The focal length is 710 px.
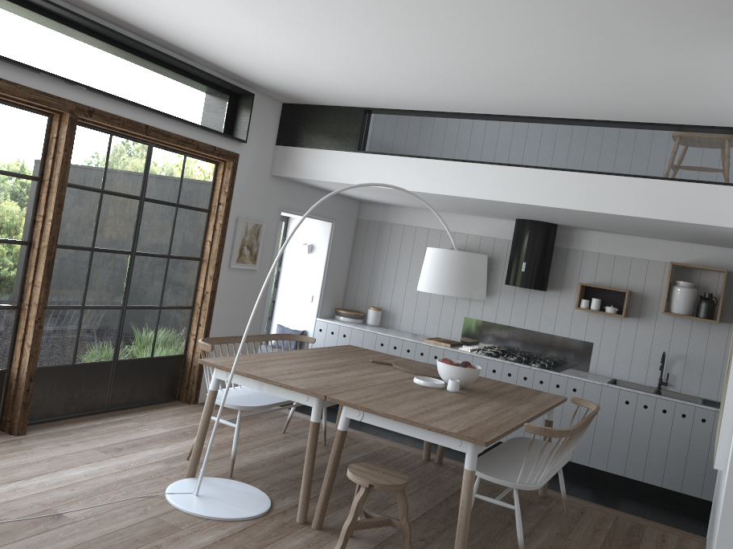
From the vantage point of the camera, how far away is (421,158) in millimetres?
6019

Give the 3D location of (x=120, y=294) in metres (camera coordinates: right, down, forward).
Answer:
(-1.91, 0.15, 5.44)

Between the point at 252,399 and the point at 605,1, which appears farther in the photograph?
the point at 252,399

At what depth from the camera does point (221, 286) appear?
20.7 feet

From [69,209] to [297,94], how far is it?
2260 mm

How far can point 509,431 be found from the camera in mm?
3970

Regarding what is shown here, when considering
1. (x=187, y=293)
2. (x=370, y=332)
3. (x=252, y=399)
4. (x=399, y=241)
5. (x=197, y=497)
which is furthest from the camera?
(x=399, y=241)

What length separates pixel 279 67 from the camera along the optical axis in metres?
5.26

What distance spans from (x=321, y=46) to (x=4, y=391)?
10.2 feet

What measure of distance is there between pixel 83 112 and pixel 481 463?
11.2 ft

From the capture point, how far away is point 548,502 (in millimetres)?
5292

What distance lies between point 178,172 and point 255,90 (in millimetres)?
1101

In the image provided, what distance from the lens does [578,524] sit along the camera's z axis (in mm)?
4920

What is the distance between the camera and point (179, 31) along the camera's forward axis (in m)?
4.69

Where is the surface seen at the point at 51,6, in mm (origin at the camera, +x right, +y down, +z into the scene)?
(-1958, -1668, 4264)

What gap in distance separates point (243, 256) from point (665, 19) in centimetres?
422

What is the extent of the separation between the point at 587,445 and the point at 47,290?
15.8ft

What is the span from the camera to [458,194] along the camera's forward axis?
5.86m

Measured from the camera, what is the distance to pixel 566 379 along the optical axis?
22.1ft

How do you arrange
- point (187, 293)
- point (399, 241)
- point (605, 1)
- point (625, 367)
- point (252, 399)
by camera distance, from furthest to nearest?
point (399, 241), point (625, 367), point (187, 293), point (252, 399), point (605, 1)

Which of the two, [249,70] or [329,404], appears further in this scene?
[249,70]

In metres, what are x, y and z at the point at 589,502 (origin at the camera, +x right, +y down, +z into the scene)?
(1.67, 1.70, 5.47)
